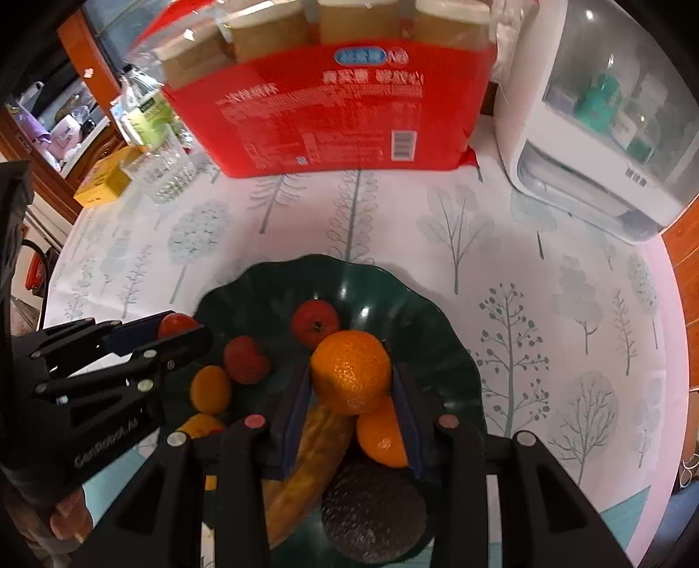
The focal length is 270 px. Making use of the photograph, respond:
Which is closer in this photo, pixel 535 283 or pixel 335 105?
pixel 335 105

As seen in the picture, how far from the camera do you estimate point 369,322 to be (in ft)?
0.601

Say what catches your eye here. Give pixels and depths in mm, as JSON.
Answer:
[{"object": "dark fruit", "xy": [374, 511], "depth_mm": 103}, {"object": "banana", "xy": [315, 441], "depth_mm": 126}, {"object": "small orange", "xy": [382, 437], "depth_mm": 129}]

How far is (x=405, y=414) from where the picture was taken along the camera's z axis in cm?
8.8

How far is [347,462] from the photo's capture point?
13.3cm

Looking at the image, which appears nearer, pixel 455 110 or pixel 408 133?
pixel 455 110

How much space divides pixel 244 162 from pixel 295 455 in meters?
0.271

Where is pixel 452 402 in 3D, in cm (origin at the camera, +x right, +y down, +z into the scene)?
(6.6, 6.6, 15.4)

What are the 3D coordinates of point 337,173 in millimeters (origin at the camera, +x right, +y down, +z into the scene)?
(-14, -133, 257)

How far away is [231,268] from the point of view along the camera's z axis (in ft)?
0.744

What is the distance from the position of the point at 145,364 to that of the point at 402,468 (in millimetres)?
143

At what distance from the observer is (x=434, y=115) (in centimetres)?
17.2

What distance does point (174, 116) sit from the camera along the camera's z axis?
27.8 centimetres

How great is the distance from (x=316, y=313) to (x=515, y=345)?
154mm

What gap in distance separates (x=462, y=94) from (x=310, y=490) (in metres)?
0.280

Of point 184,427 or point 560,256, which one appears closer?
point 184,427

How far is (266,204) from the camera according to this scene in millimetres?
250

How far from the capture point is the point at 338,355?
4.44 inches
